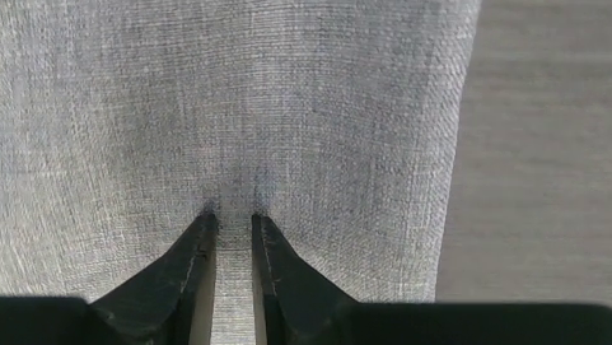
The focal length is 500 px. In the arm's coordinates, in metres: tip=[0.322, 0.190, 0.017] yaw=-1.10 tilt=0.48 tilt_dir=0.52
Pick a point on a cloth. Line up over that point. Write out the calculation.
Cloth: at (83, 55)
Spot straight below the gripper: (231, 224)
Error right in the image ≈ -0.038 m
Error up in the image ≈ 0.051 m
Image right, in the arm's axes = (cos(yaw), sin(yaw)) = (cos(-1.10), sin(-1.10)) = (0.454, -0.891)
Image up, in the arm's axes = (-sin(yaw), cos(yaw)) = (0.891, 0.454)
Move = error right × image right + error up × image up = -0.038 × (0.454, -0.891) + 0.051 × (0.891, 0.454) = (0.028, 0.057) m
New position = tip + move = (0.322, 0.190) + (0.028, 0.057) = (0.350, 0.247) m
Length of the move = √(0.028² + 0.057²) = 0.064 m
Lined up before the move (within 0.02 m)? 0.064 ≥ 0.02, so no
